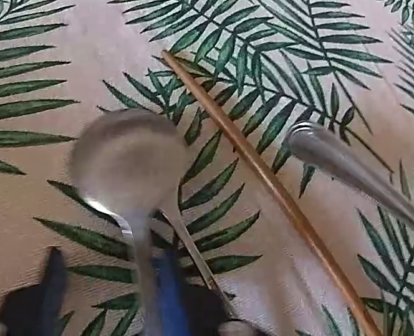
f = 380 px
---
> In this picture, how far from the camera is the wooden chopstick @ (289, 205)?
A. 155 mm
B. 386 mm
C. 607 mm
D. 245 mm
A.
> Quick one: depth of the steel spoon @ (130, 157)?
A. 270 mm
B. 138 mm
B.
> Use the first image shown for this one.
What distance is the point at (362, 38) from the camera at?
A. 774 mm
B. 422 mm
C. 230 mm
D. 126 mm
C.
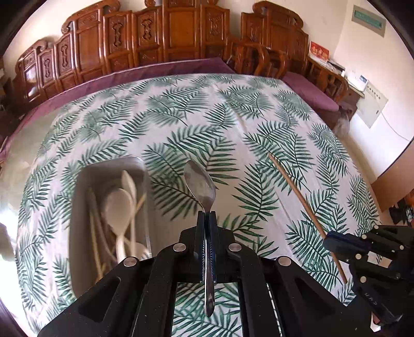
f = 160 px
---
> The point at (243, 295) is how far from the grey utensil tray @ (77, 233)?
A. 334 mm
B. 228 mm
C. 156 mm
B.
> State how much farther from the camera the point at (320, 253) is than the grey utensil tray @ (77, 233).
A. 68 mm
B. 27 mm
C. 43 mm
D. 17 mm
C.
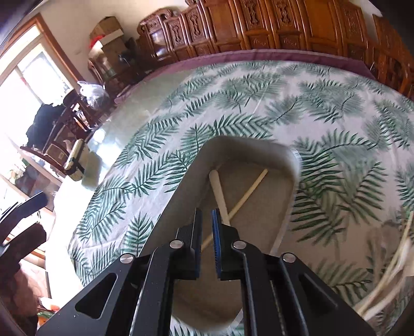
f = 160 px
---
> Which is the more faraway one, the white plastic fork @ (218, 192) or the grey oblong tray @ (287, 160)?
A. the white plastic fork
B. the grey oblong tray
A.
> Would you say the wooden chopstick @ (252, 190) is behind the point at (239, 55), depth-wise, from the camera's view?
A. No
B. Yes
A.
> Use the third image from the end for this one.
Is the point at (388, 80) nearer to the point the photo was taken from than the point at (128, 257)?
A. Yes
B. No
B.
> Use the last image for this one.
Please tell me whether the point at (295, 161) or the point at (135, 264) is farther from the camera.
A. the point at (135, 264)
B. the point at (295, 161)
B.
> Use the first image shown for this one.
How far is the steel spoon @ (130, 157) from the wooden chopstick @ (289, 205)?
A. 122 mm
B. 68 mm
B.
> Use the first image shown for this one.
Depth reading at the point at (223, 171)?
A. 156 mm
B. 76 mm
A.
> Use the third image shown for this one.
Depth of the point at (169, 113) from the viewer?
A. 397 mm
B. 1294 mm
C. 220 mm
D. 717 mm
A.
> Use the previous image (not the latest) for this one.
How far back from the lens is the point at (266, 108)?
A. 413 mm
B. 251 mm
A.
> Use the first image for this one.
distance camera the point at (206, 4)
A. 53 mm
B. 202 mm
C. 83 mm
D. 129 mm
B.
